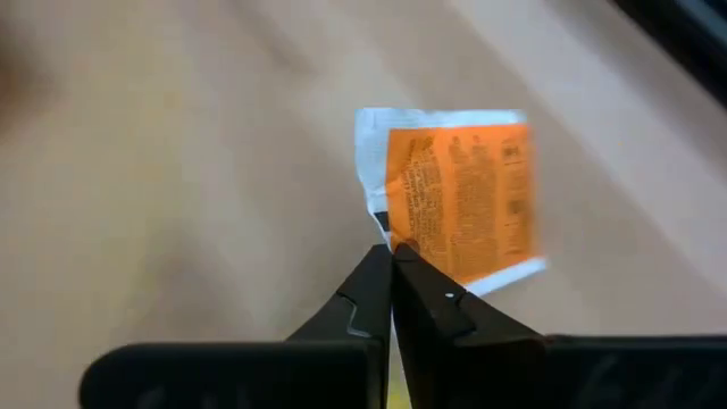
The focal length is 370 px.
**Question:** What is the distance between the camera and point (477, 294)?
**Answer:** Approx. 5.7 inches.

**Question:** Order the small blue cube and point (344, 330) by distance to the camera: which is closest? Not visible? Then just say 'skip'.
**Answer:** skip

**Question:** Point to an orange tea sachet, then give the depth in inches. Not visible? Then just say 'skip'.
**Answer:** (461, 199), 5.4 inches

